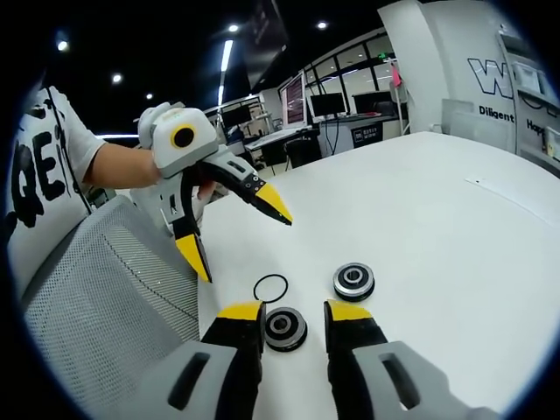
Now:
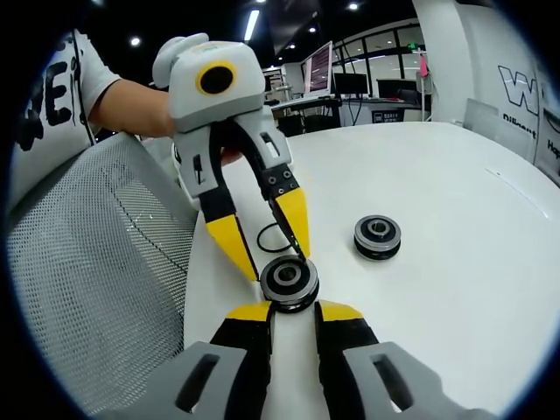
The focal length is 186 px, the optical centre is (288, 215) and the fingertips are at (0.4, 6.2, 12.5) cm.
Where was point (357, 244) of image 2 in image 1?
[336, 291]
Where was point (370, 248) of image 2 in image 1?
[348, 295]
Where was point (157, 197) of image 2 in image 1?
[158, 255]
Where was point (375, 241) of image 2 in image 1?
[351, 289]
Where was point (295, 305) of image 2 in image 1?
[288, 347]
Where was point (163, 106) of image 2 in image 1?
[148, 161]
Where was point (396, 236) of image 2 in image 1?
[370, 279]
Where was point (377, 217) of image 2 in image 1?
[352, 265]
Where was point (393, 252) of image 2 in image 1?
[369, 292]
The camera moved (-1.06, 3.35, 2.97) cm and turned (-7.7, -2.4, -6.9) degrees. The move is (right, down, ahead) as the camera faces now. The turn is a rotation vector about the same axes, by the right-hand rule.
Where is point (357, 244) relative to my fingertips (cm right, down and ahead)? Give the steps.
Match in image 1: (336, 291)
Lens distortion: too large to triangulate
Estimated depth ≈ 14.8 cm
Right of the camera ≈ 5.8 cm
Down from the camera ≈ 2.5 cm
Offset = (right, down, depth) − fingertips = (5.8, 2.5, 14.8) − (0.4, 6.2, 12.5) = (5.4, -3.7, 2.3) cm
If I closed now, would that point be between the fingertips? no
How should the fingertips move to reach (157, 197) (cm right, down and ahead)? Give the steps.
Match in image 1: (158, 255)
Lens distortion: too large to triangulate
Estimated depth ≈ 20.6 cm
Right of the camera ≈ -17.8 cm
Down from the camera ≈ -2.4 cm
Offset = (right, down, depth) − fingertips = (-17.8, -2.4, 20.6) − (0.4, 6.2, 12.5) = (-18.2, -8.6, 8.1) cm
If I closed now, would that point be between the fingertips? no
